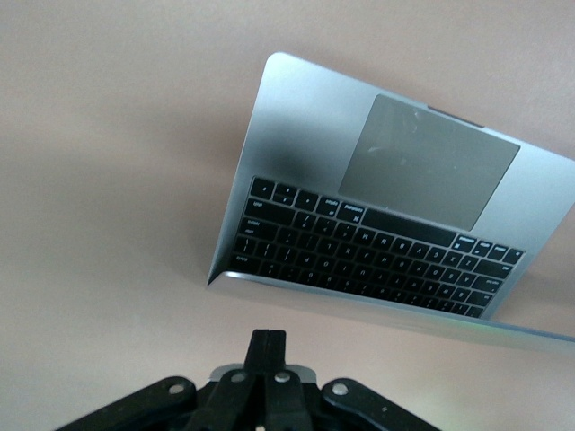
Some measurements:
Question: For this image, determine the depth of the spot at pixel (479, 70). Measure in cm. Return JSON.
Answer: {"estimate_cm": 26.1}

Question: is the camera less than 40 cm away from the spot at pixel (25, 107)
Return JSON.
Answer: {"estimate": true}

Question: Taking depth into account, what's the distance between the spot at pixel (219, 141) and the spot at pixel (557, 199) in cm? Return JSON.
Answer: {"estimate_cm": 30.5}

Question: Say the depth of the spot at pixel (557, 199). Measure in cm. Return JSON.
Answer: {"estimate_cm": 31.6}

Question: Guess how far the spot at pixel (219, 141) is from the lens. Measure in cm. Return JSON.
Answer: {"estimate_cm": 26.7}

